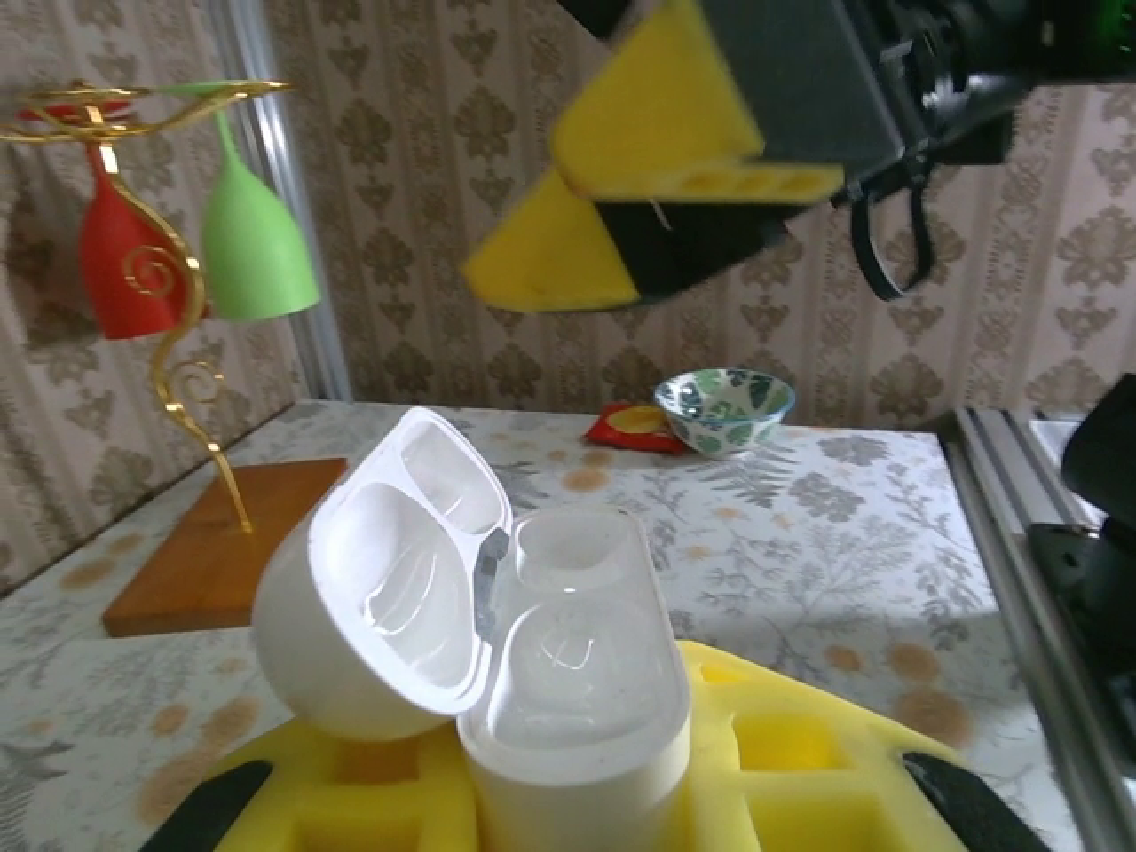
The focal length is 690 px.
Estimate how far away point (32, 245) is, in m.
0.552
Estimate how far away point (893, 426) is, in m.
0.709
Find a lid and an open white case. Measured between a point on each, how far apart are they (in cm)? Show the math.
Lid: at (377, 602), depth ≈ 6.1 cm
Open white case: at (577, 682), depth ≈ 6.5 cm
Difference in the image plane ≈ 2.0 cm
Depth difference = 6.5 - 6.1 = 0.4 cm
Straight-line distance = sqrt(difference in the image plane^2 + depth difference^2) = sqrt(2.0^2 + 0.4^2) = 2.0 cm
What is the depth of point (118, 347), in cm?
62.8
